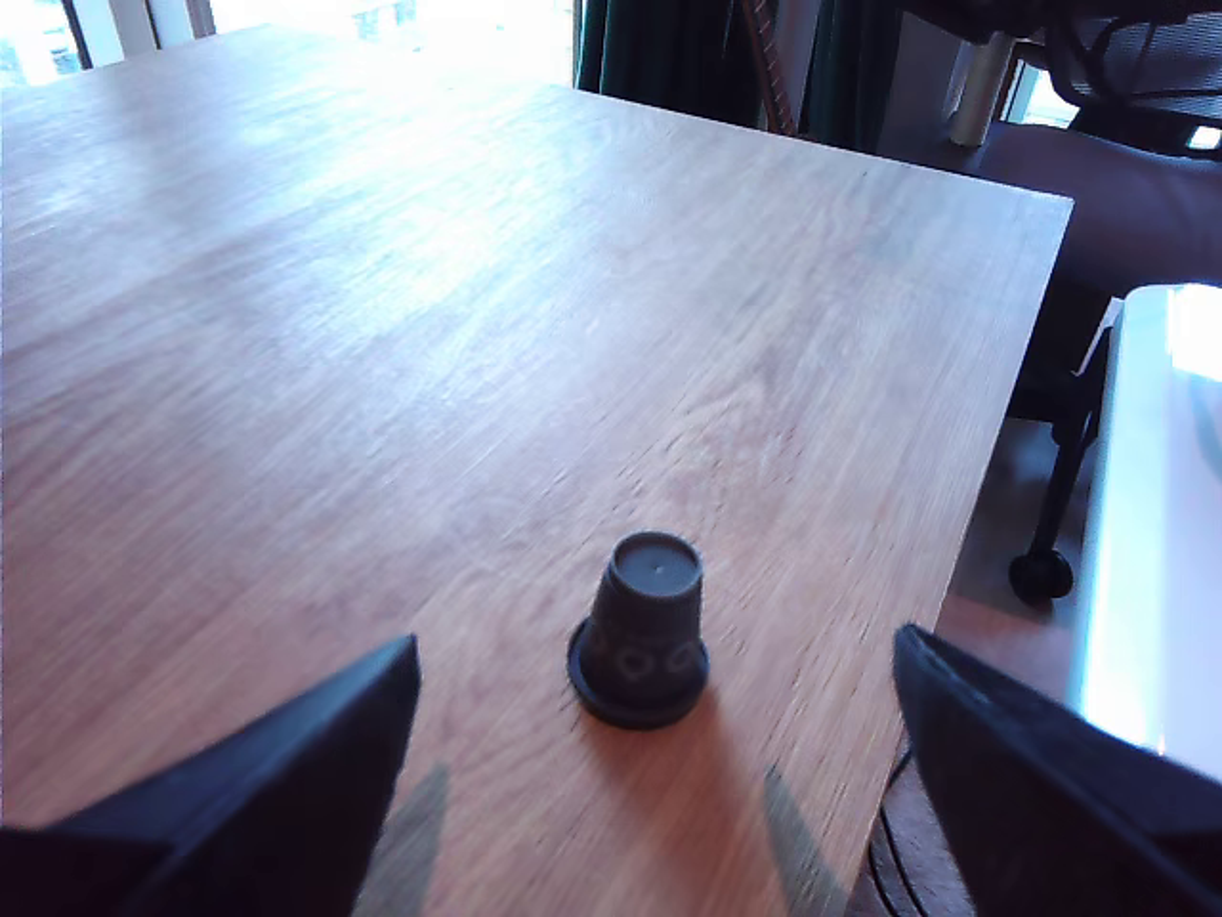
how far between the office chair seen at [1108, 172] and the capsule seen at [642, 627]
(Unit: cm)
approx. 113.0cm
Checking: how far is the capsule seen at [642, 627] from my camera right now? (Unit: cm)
approx. 19.9cm
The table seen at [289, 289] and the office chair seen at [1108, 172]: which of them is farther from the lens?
the office chair
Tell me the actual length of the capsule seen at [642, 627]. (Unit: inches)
approx. 1.9in
